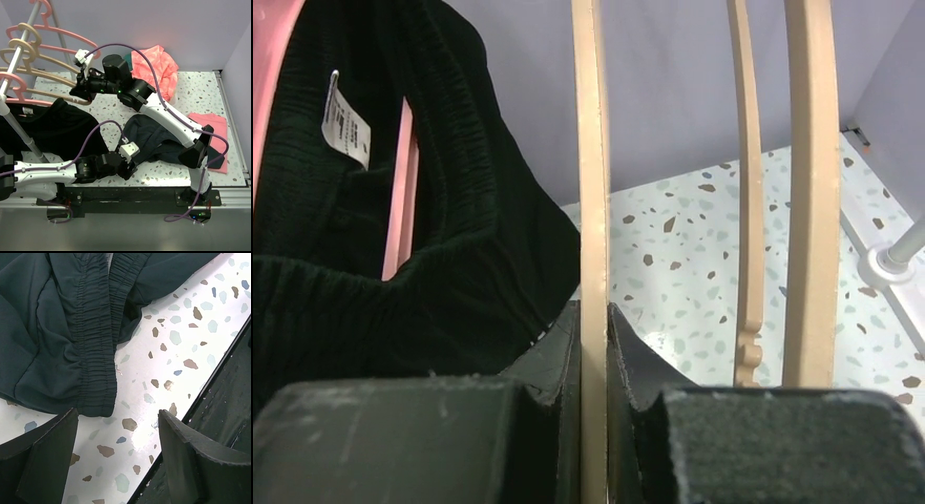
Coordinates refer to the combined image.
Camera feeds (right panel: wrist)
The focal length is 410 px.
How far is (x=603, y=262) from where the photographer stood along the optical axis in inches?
4.34

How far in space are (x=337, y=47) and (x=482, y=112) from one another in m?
0.077

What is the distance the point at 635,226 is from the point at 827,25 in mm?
521

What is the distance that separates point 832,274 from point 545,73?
478 millimetres

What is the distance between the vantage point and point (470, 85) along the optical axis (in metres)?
0.239

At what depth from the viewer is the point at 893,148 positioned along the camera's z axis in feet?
2.028

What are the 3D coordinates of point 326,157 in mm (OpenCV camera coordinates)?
(-126, -47, 189)

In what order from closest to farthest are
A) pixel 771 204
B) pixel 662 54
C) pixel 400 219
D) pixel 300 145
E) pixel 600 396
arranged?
pixel 600 396
pixel 300 145
pixel 400 219
pixel 662 54
pixel 771 204

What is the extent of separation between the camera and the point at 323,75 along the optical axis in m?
0.195

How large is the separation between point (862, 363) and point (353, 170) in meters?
0.548

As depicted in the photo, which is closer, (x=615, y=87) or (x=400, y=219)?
(x=400, y=219)

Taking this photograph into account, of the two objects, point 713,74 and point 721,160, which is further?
point 721,160

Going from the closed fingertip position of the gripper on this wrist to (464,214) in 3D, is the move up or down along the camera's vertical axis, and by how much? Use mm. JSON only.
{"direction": "up", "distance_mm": 42}

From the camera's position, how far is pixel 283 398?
3.4 centimetres

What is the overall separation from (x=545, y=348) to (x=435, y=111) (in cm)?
19.1

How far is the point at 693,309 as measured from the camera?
546 millimetres

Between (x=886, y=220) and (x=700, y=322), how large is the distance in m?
0.311

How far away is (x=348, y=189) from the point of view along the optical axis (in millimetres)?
196

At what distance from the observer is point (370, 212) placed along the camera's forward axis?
8.11 inches

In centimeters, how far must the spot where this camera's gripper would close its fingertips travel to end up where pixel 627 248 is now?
45.7

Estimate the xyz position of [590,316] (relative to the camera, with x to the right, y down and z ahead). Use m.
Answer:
(-0.002, 0.015, 0.106)

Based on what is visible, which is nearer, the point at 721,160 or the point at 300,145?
the point at 300,145

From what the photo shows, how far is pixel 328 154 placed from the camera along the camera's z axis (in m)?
0.191

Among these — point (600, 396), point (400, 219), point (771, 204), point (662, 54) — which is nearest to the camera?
point (600, 396)

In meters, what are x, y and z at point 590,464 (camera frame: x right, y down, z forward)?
(-0.002, 0.046, 0.093)

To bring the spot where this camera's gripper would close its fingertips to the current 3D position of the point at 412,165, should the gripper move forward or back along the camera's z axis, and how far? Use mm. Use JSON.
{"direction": "forward", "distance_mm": 81}

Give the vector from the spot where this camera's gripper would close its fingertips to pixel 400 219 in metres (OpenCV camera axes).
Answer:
(-0.098, -0.037, 0.058)
